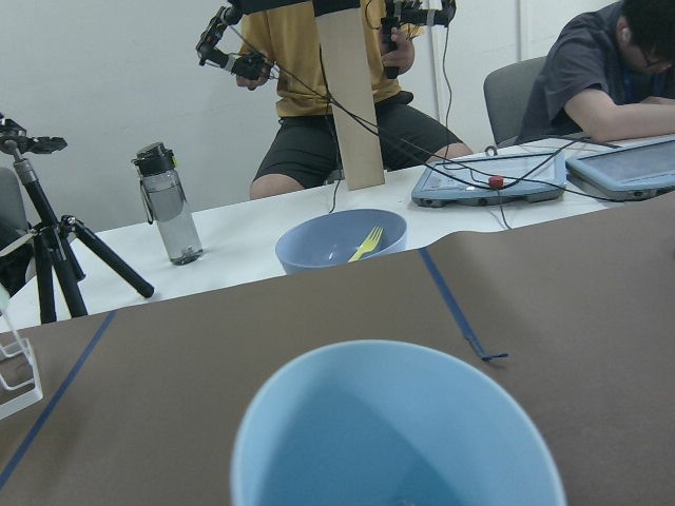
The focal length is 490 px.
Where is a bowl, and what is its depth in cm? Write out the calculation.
Location: (324, 241)
Opposite edges: (275, 251), (406, 223)
Apparent span = sqrt((406 - 275)^2 + (251 - 223)^2) = 134 px
Real span ≈ 19.6 cm
Depth = focal length * real span / apparent span = 490 * 19.6 / 134 = 71.7 cm
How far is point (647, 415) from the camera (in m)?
0.331
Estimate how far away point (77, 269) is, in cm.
75.9
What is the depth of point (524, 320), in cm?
45.0
